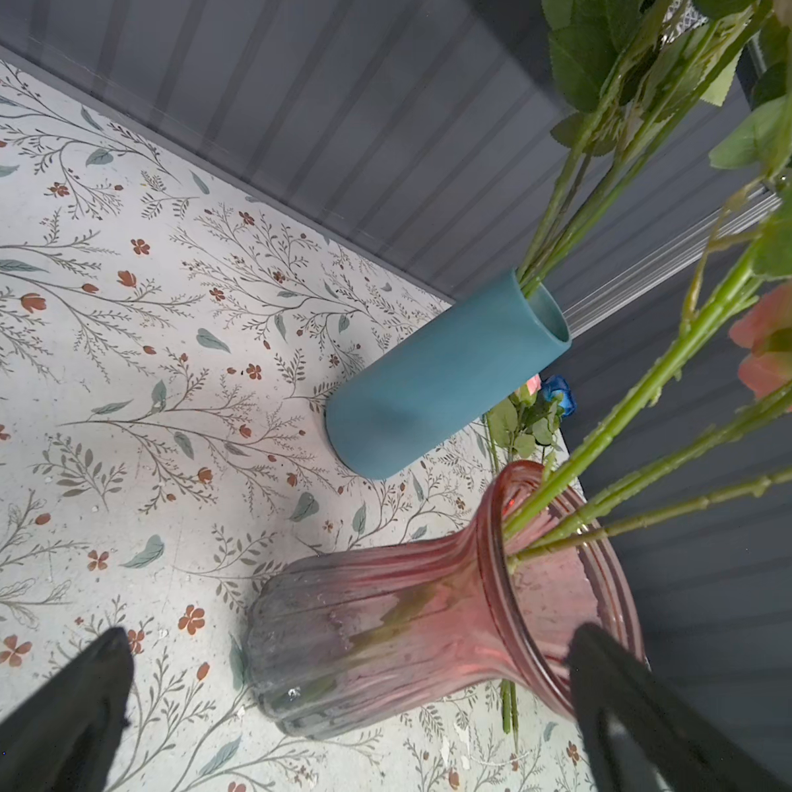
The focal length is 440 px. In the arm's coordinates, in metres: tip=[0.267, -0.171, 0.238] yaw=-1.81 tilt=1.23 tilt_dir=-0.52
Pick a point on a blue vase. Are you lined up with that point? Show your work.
Blue vase: at (444, 383)
Spot straight below the gripper: (90, 721)
Error right in the image ≈ 0.158 m
Error up in the image ≈ 0.201 m
Image right, in the arm's axes = (cos(yaw), sin(yaw)) = (cos(-1.81), sin(-1.81)) = (-0.237, -0.972)
Image up, in the arm's axes = (-sin(yaw), cos(yaw)) = (0.972, -0.237)
Move = error right · image right + error up · image up = 0.158 · (-0.237, -0.972) + 0.201 · (0.972, -0.237) = (0.158, -0.201) m
New position = tip + move = (0.267, -0.171) + (0.158, -0.201) = (0.425, -0.372) m
Distance to move = √(0.158² + (-0.201)²) = 0.256 m
Lined up (within 0.02 m)? 0.256 ≥ 0.02, so no
